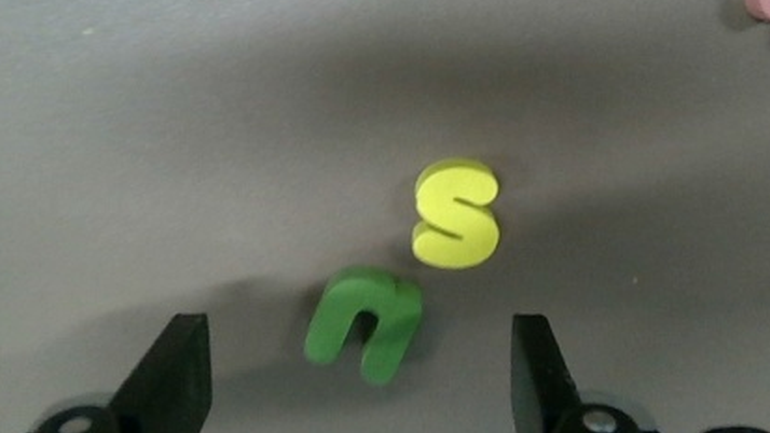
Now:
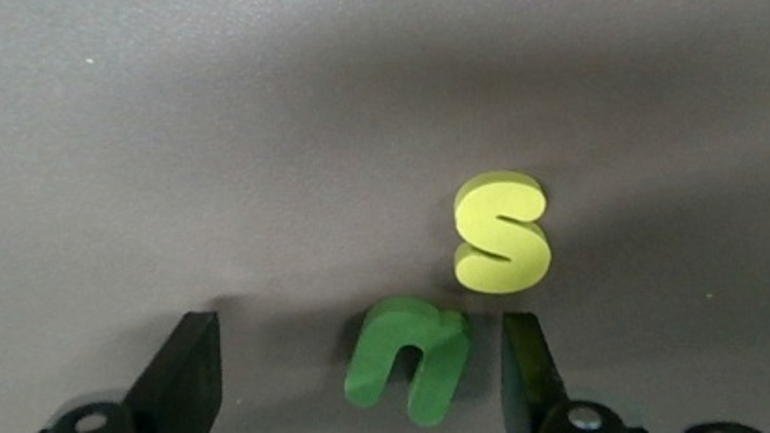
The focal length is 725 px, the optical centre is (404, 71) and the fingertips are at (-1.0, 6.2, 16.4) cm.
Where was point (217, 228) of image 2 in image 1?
[196, 195]
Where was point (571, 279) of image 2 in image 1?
[514, 258]
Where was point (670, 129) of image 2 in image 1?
[611, 131]
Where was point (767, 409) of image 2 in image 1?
[678, 385]
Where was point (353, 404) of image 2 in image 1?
[311, 361]
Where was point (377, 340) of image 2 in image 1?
[336, 305]
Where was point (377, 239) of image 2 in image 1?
[342, 213]
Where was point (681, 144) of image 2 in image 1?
[620, 145]
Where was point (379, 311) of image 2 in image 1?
[340, 278]
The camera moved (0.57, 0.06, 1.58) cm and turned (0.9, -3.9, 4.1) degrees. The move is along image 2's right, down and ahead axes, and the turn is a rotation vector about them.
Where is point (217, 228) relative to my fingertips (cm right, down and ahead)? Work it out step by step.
In image 1: (196, 195)
Lens distortion: small
Without the rotation = (196, 195) rotated by (-0.9, 3.9, -4.1) degrees = (258, 217)
Shift in x = 258 - 217 = 41 px
Pixels from centre = 258 - 404 = -146 px
Depth = (focal length * move right - pixels from centre * move ahead) / shift = (725 * 0.57 - (-146) * 1.58) / 41 = (413.25 - (-230.68)) / 41 = 643.93 / 41 = 15.7 cm
Right of the camera = (x - centre x) * depth / focal length = (217 - 404) * 15.7 / 725 = -4.0 cm
Down from the camera = (y - centre y) * depth / focal length = (228 - 71) * 15.7 / 725 = 3.4 cm
Offset = (right, down, depth) - fingertips = (-4.0, 3.4, 15.7) - (-1.0, 6.2, 16.4) = (-3.0, -2.8, -0.7) cm
Between the fingers? no
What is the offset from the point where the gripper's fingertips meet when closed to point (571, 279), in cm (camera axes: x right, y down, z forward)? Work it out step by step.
In image 1: (514, 258)
Lens distortion: small, but the shift is too small to rely on once the turn is undone
Estimated depth ~ 16.0 cm
Right of the camera = (x - centre x) * depth / focal length = (571 - 404) * 16.0 / 725 = 3.7 cm
Down from the camera = (y - centre y) * depth / focal length = (279 - 71) * 16.0 / 725 = 4.6 cm
Offset = (right, down, depth) - fingertips = (3.7, 4.6, 16.0) - (-1.0, 6.2, 16.4) = (4.7, -1.6, -0.4) cm
Between the fingers? maybe
